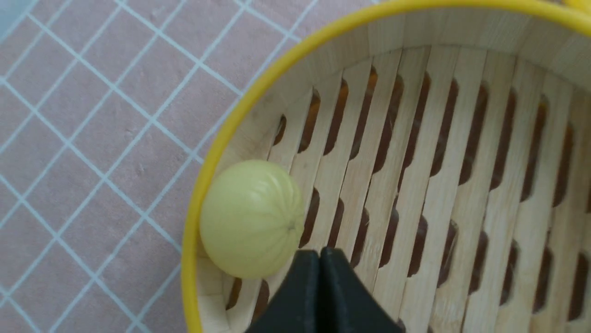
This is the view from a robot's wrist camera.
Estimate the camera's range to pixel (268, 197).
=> about 7.2 inches
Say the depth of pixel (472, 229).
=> about 7.9 inches
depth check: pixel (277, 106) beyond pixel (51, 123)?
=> no
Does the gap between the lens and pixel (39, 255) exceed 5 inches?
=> yes
